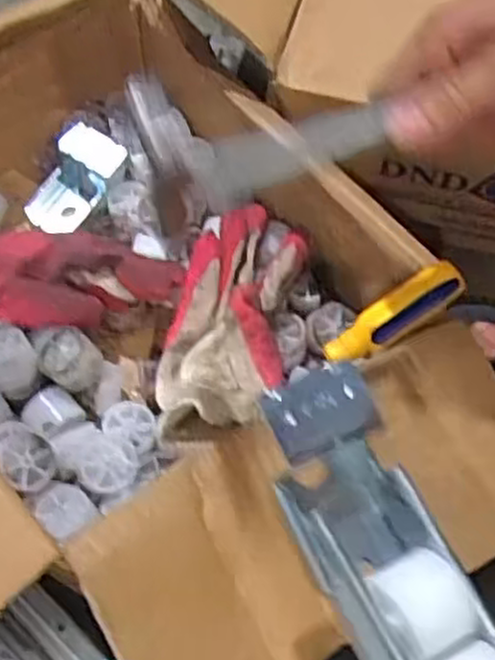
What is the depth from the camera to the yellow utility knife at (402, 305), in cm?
43.4
